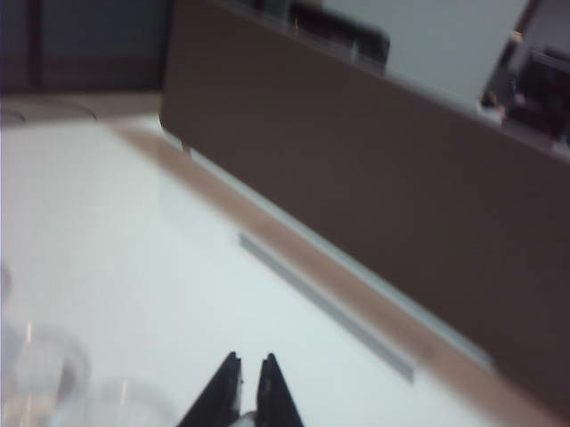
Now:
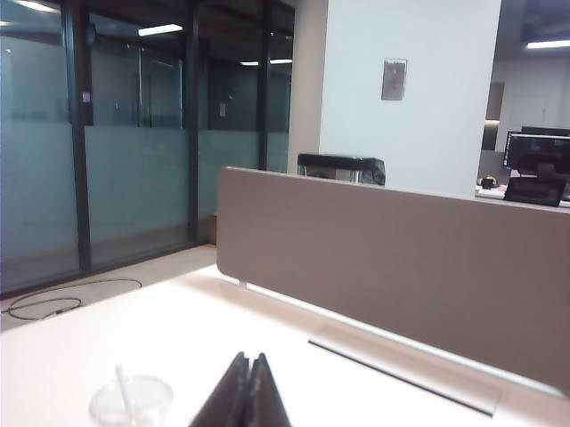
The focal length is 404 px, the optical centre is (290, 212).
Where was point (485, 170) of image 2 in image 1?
[492, 87]
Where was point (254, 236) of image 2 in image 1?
[207, 96]
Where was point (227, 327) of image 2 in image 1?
[149, 199]
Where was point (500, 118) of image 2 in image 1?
[525, 33]
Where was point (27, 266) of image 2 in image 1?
out of view
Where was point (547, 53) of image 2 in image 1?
out of view
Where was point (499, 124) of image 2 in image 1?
[524, 40]
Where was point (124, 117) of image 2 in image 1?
out of view
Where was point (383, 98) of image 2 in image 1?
out of view
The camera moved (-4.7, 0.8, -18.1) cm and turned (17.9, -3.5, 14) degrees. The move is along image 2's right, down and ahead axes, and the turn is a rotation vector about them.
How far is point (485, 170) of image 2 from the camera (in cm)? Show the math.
Same point in image 1: (492, 87)
Lens distortion: small
With the camera's turn undone = (492, 87) rotated by (-17.9, 3.5, -14) degrees = (489, 168)
Disparity in x = 489 − 485 = 4 px, too small to triangulate
Estimated depth ≈ 394.4 cm
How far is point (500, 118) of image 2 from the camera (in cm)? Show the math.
Same point in image 1: (525, 33)
Lens distortion: small
With the camera's turn undone = (525, 33) rotated by (-17.9, 3.5, -14) degrees = (500, 116)
Disparity in y = 116 − 118 = -2 px, too small to triangulate
Estimated depth ≈ 464.2 cm
